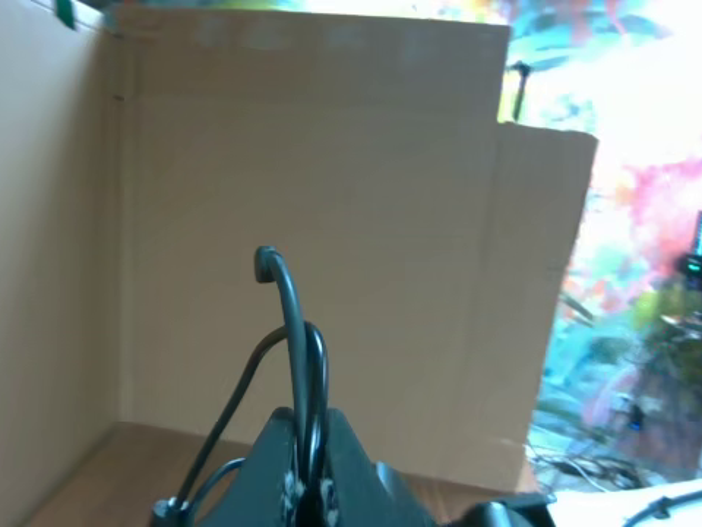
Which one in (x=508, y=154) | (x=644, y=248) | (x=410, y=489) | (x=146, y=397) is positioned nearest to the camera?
(x=508, y=154)

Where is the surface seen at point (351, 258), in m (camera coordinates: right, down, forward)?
(-0.001, -0.009, 0.836)

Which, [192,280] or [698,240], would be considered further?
[698,240]

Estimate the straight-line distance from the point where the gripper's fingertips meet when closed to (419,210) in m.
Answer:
0.737

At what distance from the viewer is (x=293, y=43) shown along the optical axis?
30.49 inches

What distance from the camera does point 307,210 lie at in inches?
32.52

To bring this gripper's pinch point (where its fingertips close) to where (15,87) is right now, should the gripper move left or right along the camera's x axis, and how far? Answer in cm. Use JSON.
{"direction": "left", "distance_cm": 42.5}

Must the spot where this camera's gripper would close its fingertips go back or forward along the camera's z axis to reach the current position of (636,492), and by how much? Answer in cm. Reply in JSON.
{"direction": "forward", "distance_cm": 21.4}

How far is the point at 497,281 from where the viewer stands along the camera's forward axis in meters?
0.823

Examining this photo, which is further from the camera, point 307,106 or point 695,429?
point 695,429

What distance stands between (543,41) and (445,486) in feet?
6.580

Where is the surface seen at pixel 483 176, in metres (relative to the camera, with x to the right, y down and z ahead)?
(0.213, -0.142, 0.792)

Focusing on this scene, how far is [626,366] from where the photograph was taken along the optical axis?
2.440 metres

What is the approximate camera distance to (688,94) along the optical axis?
2.169m

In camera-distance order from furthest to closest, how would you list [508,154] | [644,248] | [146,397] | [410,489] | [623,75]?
[644,248] > [623,75] > [146,397] > [410,489] > [508,154]

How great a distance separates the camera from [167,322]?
2.908 feet

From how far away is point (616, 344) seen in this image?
2.425 metres

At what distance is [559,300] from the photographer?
820mm

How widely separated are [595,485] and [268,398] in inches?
82.81

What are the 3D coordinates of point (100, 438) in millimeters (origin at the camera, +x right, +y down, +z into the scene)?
(-480, 335, 865)

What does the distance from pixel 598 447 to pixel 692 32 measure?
198.0 cm

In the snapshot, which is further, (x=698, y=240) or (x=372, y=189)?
(x=698, y=240)

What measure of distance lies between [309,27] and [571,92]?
1817mm

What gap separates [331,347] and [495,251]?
0.331 meters

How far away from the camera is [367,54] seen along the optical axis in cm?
76.9

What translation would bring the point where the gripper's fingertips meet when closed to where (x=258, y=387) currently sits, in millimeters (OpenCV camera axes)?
(-170, 203, 802)

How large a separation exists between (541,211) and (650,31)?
1884 millimetres
